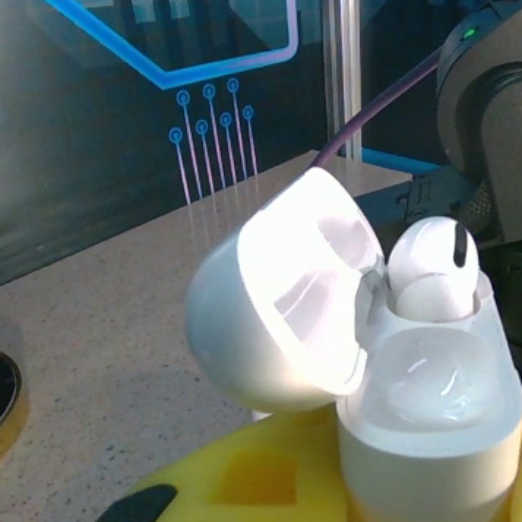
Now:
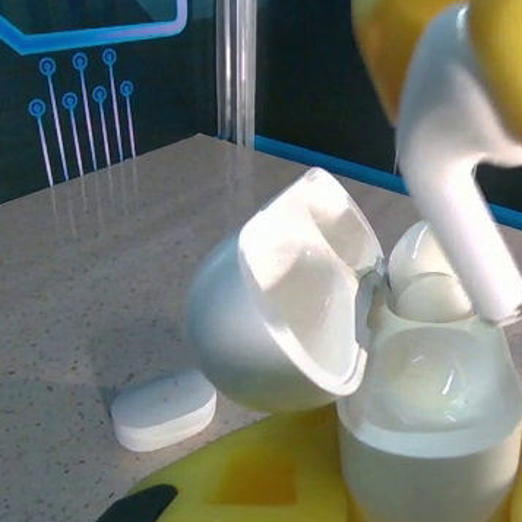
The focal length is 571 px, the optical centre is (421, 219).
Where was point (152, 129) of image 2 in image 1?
[271, 148]
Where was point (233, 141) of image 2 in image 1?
[342, 155]
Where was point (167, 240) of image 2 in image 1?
hidden
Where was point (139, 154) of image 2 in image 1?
[260, 171]
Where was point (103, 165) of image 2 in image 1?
[230, 183]
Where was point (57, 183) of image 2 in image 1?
[193, 201]
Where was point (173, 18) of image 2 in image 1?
[285, 45]
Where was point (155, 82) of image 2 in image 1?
[272, 105]
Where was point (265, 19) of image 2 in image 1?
[368, 38]
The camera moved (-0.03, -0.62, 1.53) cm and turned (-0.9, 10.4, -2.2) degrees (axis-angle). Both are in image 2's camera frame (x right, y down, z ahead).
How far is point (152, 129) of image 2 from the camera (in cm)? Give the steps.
Same point in image 1: (271, 148)
Lens distortion: small
Corrected for the turn = (271, 148) rotated by (0.9, -10.4, 2.2) degrees = (156, 126)
Shift in x = 156 − 152 = 4 px, too small to triangulate
Estimated depth ≈ 71.6 cm
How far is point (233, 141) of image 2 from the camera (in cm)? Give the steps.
Same point in image 1: (342, 155)
Lens distortion: small
Corrected for the turn = (342, 155) rotated by (0.9, -10.4, 2.2) degrees = (235, 138)
Shift in y = 138 − 141 = -3 px, too small to triangulate
Estimated depth ≈ 82.6 cm
